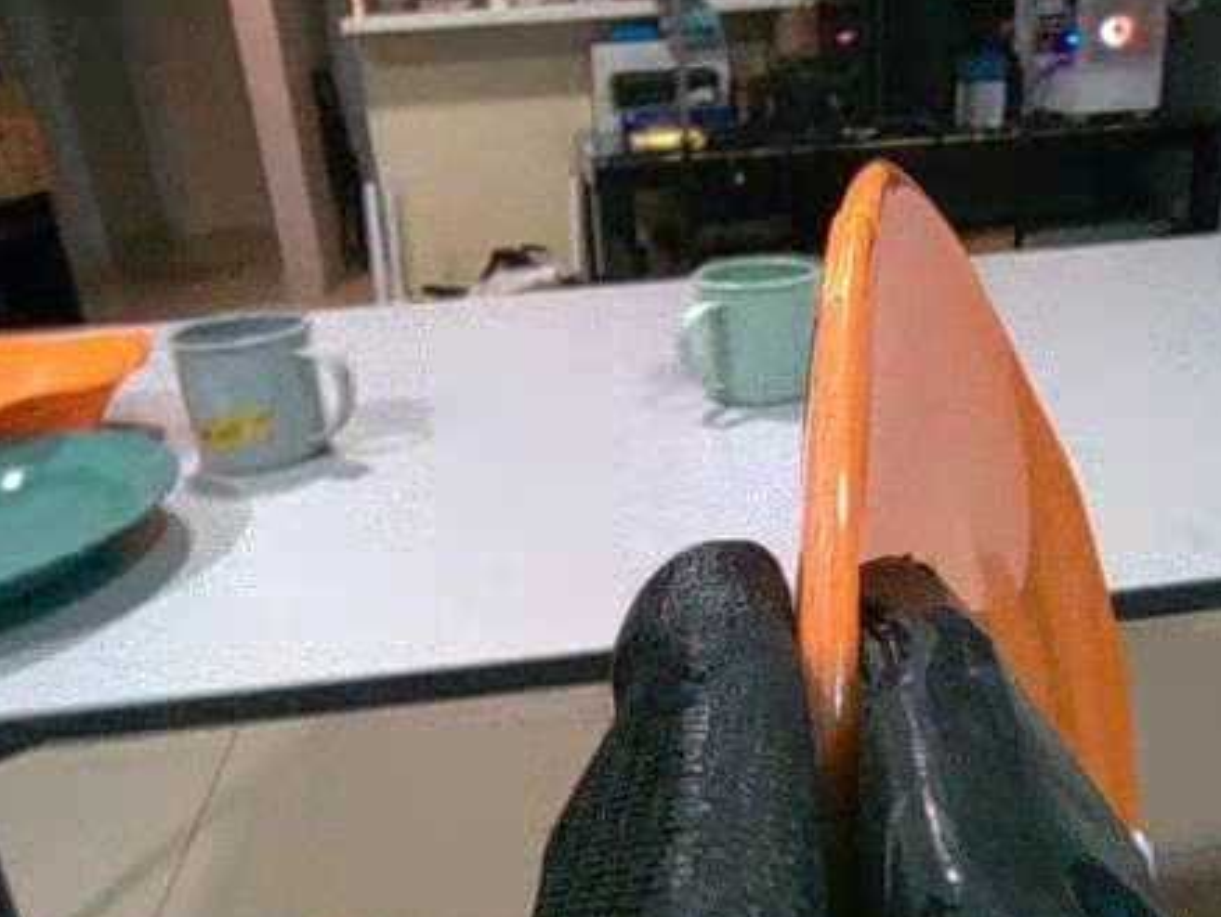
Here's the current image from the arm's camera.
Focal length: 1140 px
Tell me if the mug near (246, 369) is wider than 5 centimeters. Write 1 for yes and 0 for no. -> 1
